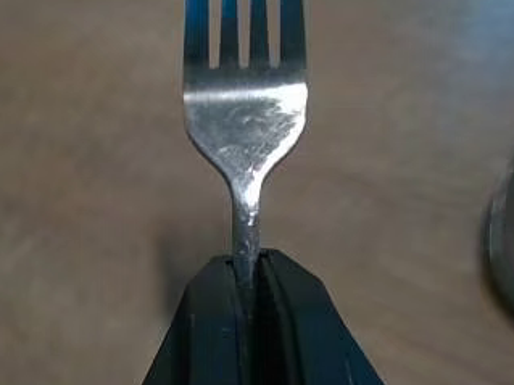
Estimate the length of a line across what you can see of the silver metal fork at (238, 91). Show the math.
True size ≈ 2.1 cm
Edge pixels: (184, 91), (306, 91)
Apparent size = 306 - 184 = 122 px
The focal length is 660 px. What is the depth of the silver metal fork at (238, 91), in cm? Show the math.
Depth = focal length × true size / apparent size = 660 × 2.1 / 122 = 11.4 cm
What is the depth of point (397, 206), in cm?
17.4
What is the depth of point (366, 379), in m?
0.076
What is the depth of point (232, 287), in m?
0.095
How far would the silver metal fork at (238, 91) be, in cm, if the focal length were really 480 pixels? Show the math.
Depth = focal length × true size / apparent size = 480 × 2.1 / 122 = 8.3 cm
